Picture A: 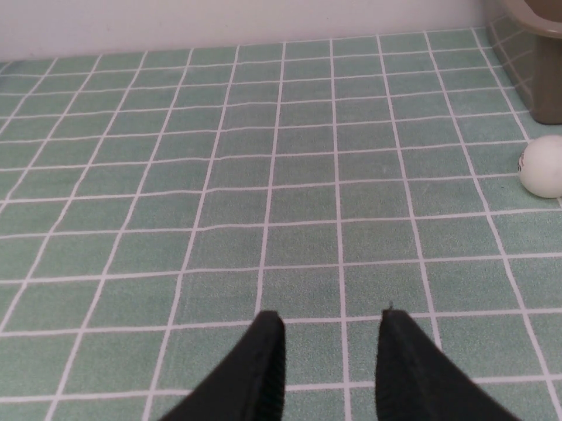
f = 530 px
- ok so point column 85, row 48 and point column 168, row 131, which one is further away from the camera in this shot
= point column 85, row 48
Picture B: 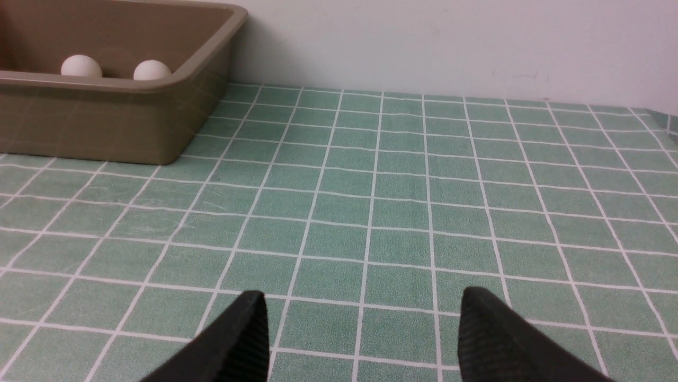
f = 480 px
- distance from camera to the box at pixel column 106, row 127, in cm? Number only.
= 40.1
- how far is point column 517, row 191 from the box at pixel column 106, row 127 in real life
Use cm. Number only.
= 35.3
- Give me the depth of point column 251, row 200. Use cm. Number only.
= 39.7
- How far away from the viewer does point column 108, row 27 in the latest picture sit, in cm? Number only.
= 53.9
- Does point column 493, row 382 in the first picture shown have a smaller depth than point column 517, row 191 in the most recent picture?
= yes
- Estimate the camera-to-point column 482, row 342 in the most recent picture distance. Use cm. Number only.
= 10.0
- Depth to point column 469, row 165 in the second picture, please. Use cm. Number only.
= 45.3
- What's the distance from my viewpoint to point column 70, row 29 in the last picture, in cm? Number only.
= 54.3
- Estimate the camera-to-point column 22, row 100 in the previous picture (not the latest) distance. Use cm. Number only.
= 51.3
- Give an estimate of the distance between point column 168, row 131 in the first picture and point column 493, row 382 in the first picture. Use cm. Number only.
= 31.7
